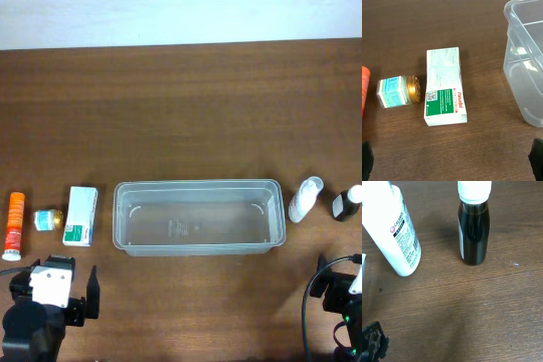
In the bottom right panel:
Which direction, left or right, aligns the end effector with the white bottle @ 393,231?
Left.
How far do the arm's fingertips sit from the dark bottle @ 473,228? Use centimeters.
11.0 centimeters.
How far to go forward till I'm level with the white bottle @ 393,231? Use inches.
3.4 inches.
